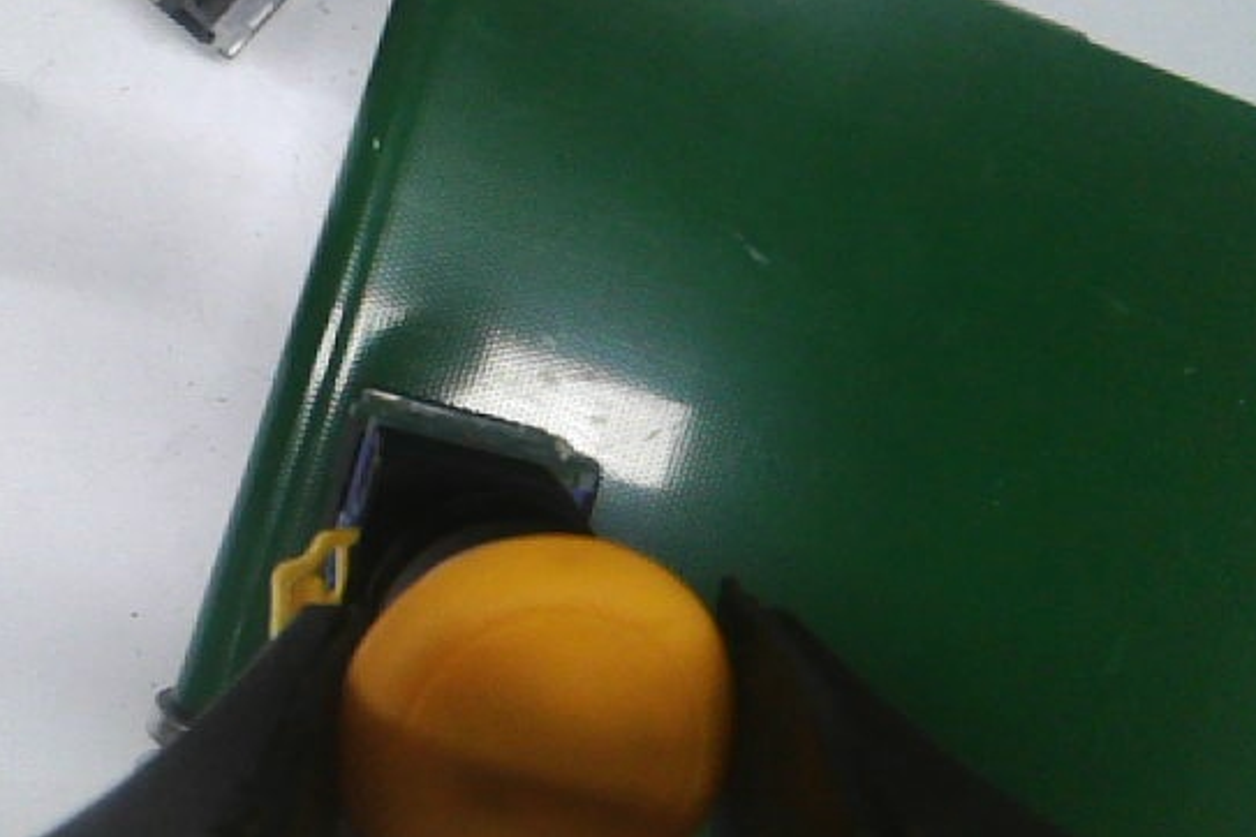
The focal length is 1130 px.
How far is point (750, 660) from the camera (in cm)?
11.5
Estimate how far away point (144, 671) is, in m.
0.248
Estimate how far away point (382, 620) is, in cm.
10.9
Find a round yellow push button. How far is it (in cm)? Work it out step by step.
Position in the image: (540, 699)
Opposite edges: (341, 729), (727, 729)
Size in the image = 727 - 341 = 386 px
Real size ≈ 3.7 cm
Distance from the camera = focal length × real size / size in the image = 1130 × 3.7 / 386 = 10.8 cm
